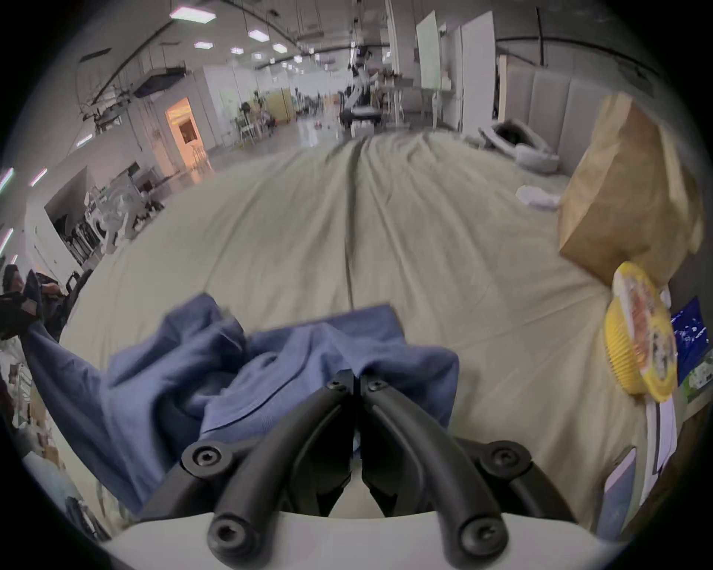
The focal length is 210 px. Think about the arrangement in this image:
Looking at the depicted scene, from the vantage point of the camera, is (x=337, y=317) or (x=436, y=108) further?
(x=436, y=108)

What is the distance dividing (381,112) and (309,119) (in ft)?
9.560

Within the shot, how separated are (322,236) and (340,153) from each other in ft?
1.257

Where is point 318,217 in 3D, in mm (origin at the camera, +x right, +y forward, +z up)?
(-56, 300, 101)

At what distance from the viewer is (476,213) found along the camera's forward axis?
0.271 m

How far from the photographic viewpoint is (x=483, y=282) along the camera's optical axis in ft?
0.646

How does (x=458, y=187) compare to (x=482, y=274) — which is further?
(x=458, y=187)

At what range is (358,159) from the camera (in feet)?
1.476

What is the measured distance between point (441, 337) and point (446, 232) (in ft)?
0.470

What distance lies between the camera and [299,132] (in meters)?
3.663

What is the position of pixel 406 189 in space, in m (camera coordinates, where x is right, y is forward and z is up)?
(0.084, 0.328, 0.163)

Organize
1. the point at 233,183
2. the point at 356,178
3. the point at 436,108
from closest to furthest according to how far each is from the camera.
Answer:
the point at 356,178 → the point at 233,183 → the point at 436,108

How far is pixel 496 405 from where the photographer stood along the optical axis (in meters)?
0.125

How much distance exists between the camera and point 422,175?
36.0cm

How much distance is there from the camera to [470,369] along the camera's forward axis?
0.486 feet

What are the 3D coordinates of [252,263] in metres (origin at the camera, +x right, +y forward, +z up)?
(-0.136, 0.255, 0.029)

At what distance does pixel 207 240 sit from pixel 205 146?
7.280 meters

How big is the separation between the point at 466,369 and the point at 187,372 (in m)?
0.230

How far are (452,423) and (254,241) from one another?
322 millimetres

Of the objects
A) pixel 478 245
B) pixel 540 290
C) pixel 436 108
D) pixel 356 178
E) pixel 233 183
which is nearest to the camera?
pixel 540 290

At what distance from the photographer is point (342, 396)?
8.1cm

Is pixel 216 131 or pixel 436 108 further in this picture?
pixel 216 131

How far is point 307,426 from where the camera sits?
0.200 ft
